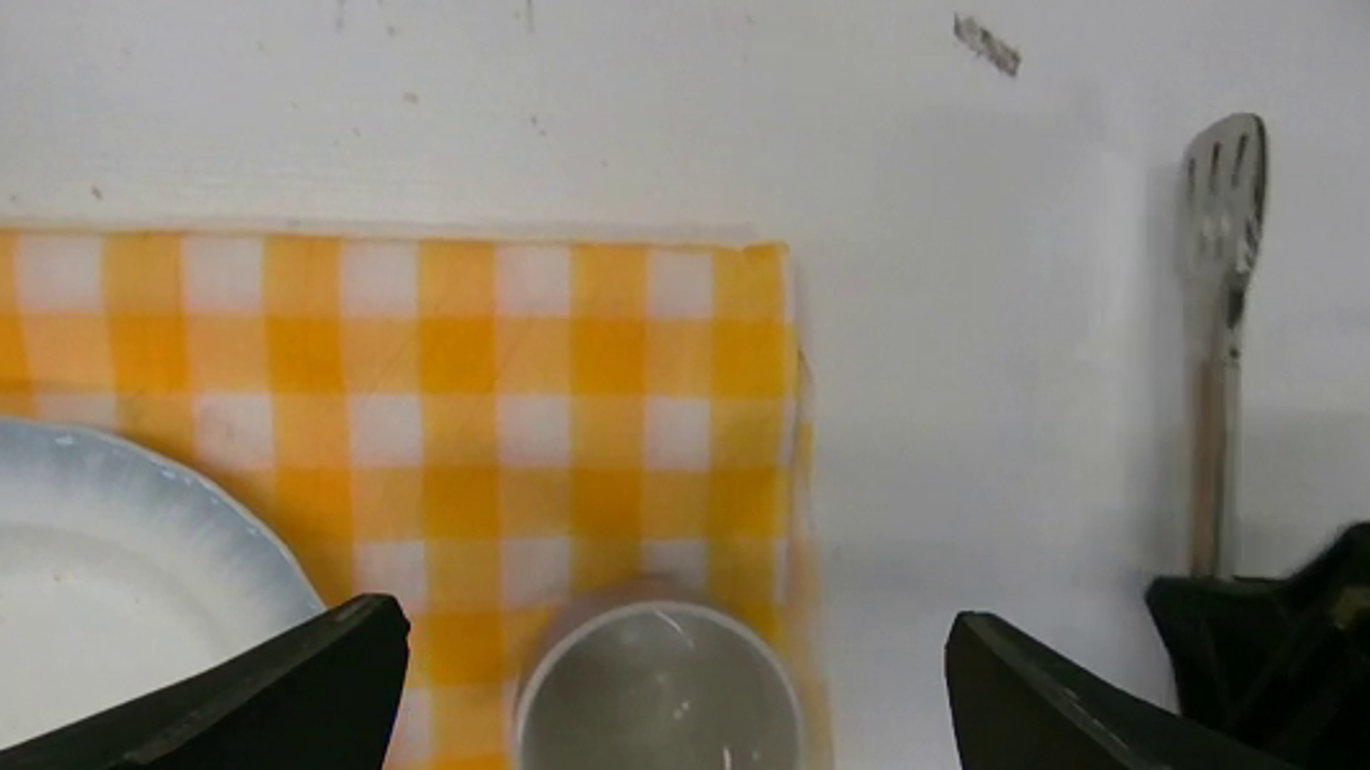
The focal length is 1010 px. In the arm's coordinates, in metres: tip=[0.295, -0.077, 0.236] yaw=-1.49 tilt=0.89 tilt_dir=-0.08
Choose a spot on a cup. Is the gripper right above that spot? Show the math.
Cup: at (660, 748)
Spot straight below the gripper: (576, 551)
Offset right in the image ≈ 0.027 m
Offset up in the image ≈ -0.065 m
Image right, in the arm's axes = (cos(yaw), sin(yaw)) = (cos(-1.49), sin(-1.49)) = (0.081, -0.997)
Image up, in the arm's axes = (-sin(yaw), cos(yaw)) = (0.997, 0.081)
Move = offset right × image right + offset up × image up = 0.027 × (0.081, -0.997) + (-0.065) × (0.997, 0.081) = (-0.063, -0.032) m
New position = tip + move = (0.295, -0.077) + (-0.063, -0.032) = (0.232, -0.109) m
Distance to move = √((-0.063)² + (-0.032)²) = 0.071 m
Lined up (within 0.02 m)? 0.071 ≥ 0.02, so no
